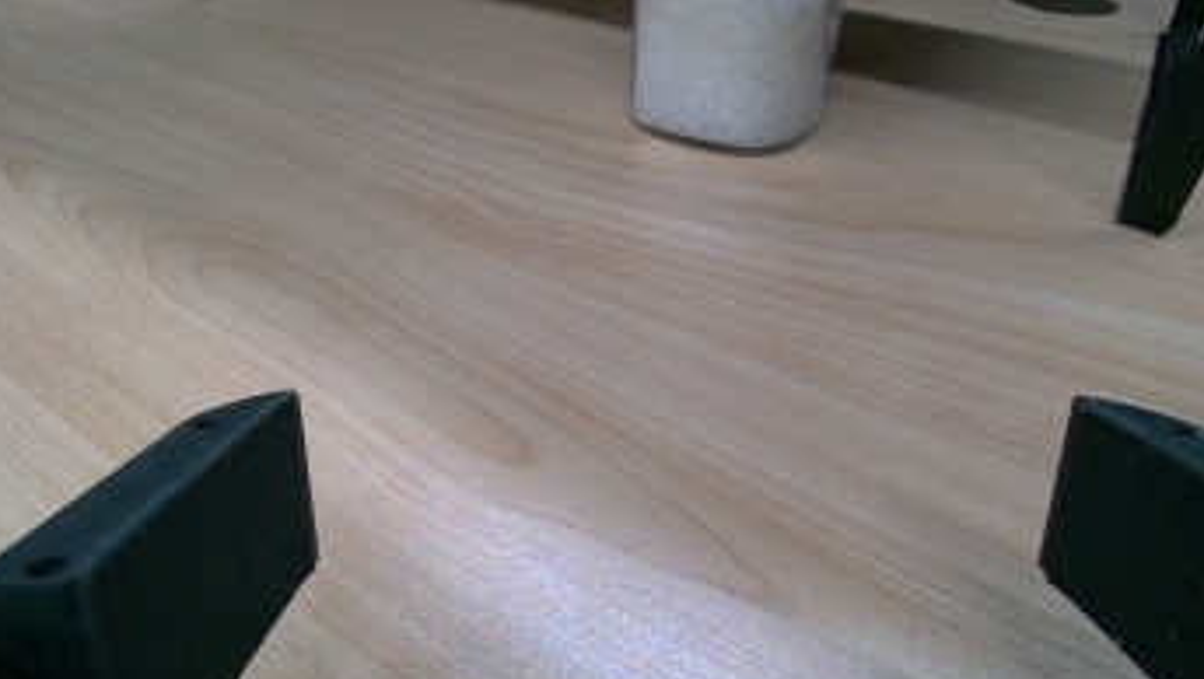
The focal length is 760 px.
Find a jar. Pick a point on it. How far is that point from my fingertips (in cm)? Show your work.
Where the fingertips would meet: pixel (667, 404), depth ≈ 11.2 cm
Jar: pixel (740, 1), depth ≈ 29.9 cm
Ahead = object depth - fingertip depth = 29.9 - 11.2 = 18.7 cm
Right of the fingertips ≈ 4.3 cm
Down from the fingertips ≈ -14.8 cm
Total distance = sqrt(ahead^2 + right^2 + down^2) = sqrt(18.7^2 + 4.3^2 + (-14.8)^2) = 24.2 cm
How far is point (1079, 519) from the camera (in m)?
0.092
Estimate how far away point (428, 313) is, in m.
0.236
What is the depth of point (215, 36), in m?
0.433
